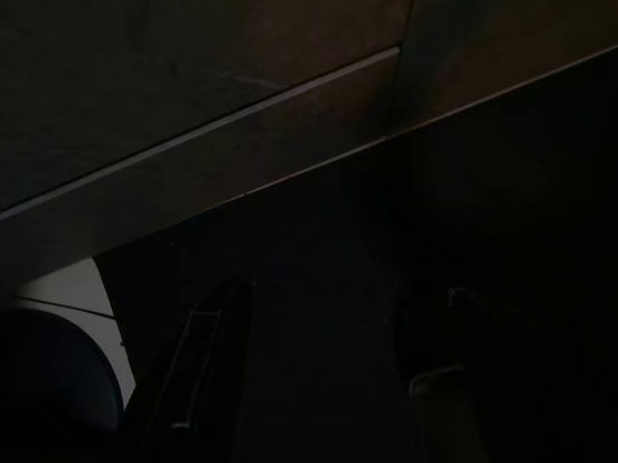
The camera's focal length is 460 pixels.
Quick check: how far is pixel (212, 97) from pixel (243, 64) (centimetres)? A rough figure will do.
4 cm
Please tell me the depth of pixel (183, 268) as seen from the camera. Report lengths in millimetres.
681 mm
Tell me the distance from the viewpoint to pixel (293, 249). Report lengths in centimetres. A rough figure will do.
65 cm
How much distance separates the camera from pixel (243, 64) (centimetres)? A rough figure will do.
28 cm
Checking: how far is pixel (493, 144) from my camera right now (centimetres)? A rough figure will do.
62 cm
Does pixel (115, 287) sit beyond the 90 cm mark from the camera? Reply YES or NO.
NO
